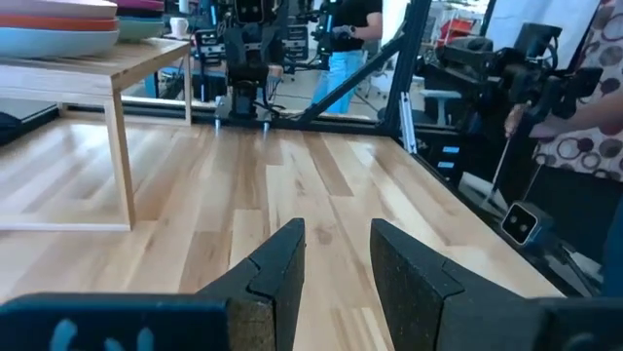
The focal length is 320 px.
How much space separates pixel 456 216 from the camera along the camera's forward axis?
473mm

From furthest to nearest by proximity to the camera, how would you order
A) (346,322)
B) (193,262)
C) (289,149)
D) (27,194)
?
(289,149) → (27,194) → (193,262) → (346,322)

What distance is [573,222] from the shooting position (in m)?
1.937

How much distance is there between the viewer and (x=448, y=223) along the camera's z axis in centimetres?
45.2

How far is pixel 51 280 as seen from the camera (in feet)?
0.915

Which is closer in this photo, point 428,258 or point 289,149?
point 428,258

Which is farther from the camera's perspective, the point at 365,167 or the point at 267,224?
the point at 365,167

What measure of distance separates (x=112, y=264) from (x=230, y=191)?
0.184 meters

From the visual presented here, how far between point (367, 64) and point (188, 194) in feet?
1.642

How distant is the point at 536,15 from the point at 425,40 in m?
2.069

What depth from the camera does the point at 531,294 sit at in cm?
33.9

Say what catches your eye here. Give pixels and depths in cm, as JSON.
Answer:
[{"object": "shelf", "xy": [107, 67], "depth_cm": 30.5}]

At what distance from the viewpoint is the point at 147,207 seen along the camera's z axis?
399 millimetres

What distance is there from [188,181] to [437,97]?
208.3 centimetres

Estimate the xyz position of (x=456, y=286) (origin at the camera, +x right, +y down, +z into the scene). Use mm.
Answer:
(28, 21, 62)

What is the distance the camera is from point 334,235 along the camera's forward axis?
0.394 meters

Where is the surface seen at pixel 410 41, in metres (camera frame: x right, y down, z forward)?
(0.218, -0.308, 0.706)

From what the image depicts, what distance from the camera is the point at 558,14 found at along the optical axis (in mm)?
1974
